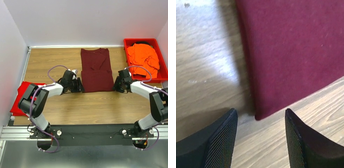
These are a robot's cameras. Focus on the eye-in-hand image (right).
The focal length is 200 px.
how far left-right is the dark maroon t-shirt at x=321, y=31 relative to the hand
A: 2.1 in to the left B: 2.1 in to the right
B
remaining gripper advance to the dark maroon t-shirt at x=321, y=31?
A: 2.7 in B: 1.5 in
A
